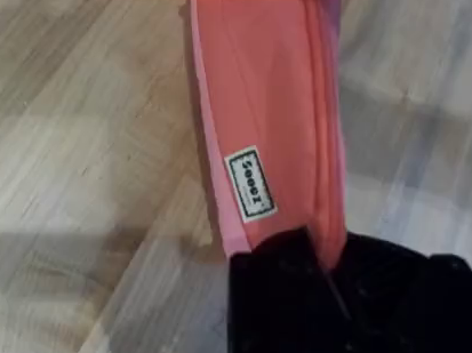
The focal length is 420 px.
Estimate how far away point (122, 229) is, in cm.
23.3
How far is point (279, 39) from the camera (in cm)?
18.9
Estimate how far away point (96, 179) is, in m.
0.233
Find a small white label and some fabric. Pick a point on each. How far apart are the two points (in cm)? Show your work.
Small white label: at (258, 207), depth ≈ 20.1 cm
Fabric: at (265, 34), depth ≈ 19.3 cm
Gap in the image plane ≈ 8.0 cm
Depth gap = 20.1 - 19.3 = 0.8 cm
Distance = sqrt(gap in the image plane^2 + depth gap^2) = sqrt(8.0^2 + 0.8^2) = 8.0 cm
